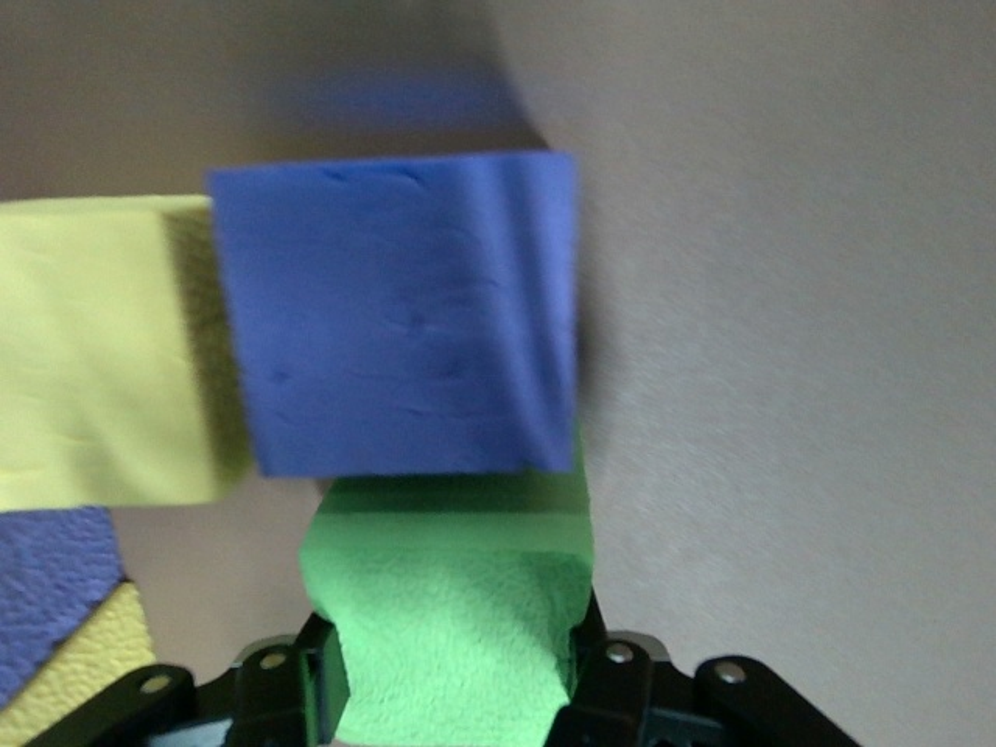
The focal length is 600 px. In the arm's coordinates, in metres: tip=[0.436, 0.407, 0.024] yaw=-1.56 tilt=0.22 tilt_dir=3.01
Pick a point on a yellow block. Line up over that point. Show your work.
Yellow block: pixel (94, 358)
Where the gripper would land: (462, 595)
Error right in the picture ≈ -0.062 m
Error up in the picture ≈ 0.079 m
Picture right, in the arm's axes = (cos(yaw), sin(yaw)) = (cos(-1.56), sin(-1.56)) = (0.011, -1.000)
Picture up, in the arm's axes = (-sin(yaw), cos(yaw)) = (1.000, 0.011)
Move = error right × picture right + error up × picture up = -0.062 × (0.011, -1.000) + 0.079 × (1.000, 0.011) = (0.078, 0.063) m
New position = tip + move = (0.436, 0.407) + (0.078, 0.063) = (0.514, 0.470) m
Distance to move = √(0.078² + 0.063²) = 0.100 m
Lined up to begin with (within 0.02 m)? 0.100 ≥ 0.02, so no
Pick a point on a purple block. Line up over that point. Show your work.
Purple block: pixel (397, 321)
Where the gripper would land: (462, 595)
Error right in the picture ≈ -0.005 m
Error up in the picture ≈ 0.085 m
Picture right, in the arm's axes = (cos(yaw), sin(yaw)) = (cos(-1.56), sin(-1.56)) = (0.011, -1.000)
Picture up, in the arm's axes = (-sin(yaw), cos(yaw)) = (1.000, 0.011)
Move = error right × picture right + error up × picture up = -0.005 × (0.011, -1.000) + 0.085 × (1.000, 0.011) = (0.085, 0.006) m
New position = tip + move = (0.436, 0.407) + (0.085, 0.006) = (0.521, 0.413) m
Distance to move = √(0.085² + 0.006²) = 0.085 m
Lined up to begin with (within 0.02 m)? 0.085 ≥ 0.02, so no
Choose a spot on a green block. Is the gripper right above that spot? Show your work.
Green block: pixel (452, 615)
Where the gripper would land: (462, 595)
Error right in the picture ≈ 0.002 m
Error up in the picture ≈ 0.023 m, ignoring height (the point only appears below the landing spot because of the viewpoint)
Picture right, in the arm's axes = (cos(yaw), sin(yaw)) = (cos(-1.56), sin(-1.56)) = (0.011, -1.000)
Picture up, in the arm's axes = (-sin(yaw), cos(yaw)) = (1.000, 0.011)
Move = error right × picture right + error up × picture up = 0.002 × (0.011, -1.000) + 0.023 × (1.000, 0.011) = (0.023, -0.002) m
New position = tip + move = (0.436, 0.407) + (0.023, -0.002) = (0.459, 0.405) m
Distance to move = √(0.023² + (-0.002)²) = 0.023 m
Lined up (within 0.02 m)? 0.023 ≥ 0.02, so no
